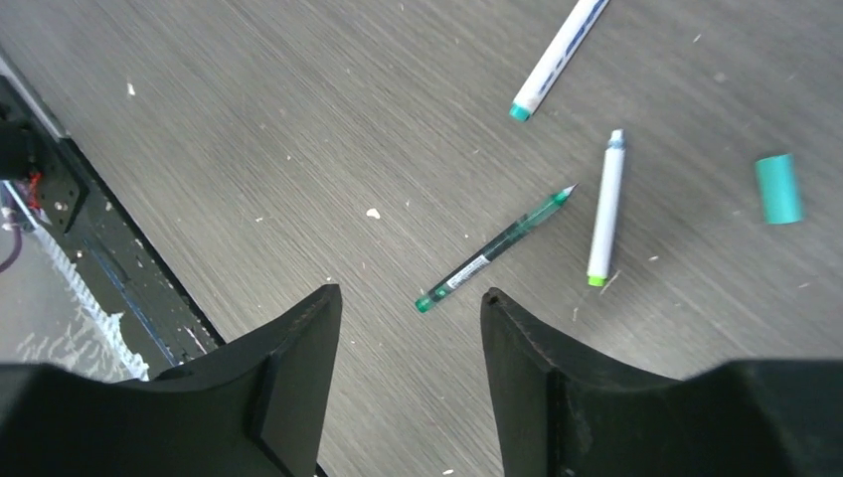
Prompt: Which one is closer up, the teal cap or the teal-ended white pen located at <557, 55>?
Response: The closer one is the teal cap.

Prompt: From this vantage point, how far off is the green-ended white pen located at <604, 209>? [centimeters] Round it.
Response: Roughly 22 cm.

Prompt: Measure the teal cap for me, longest side. [centimeters] Round it.
Response: Estimated 3 cm.

Prompt: Give the depth of the dark green pen located at <495, 250> relative to the camera. [centimeters] Round it.
Response: Roughly 25 cm.

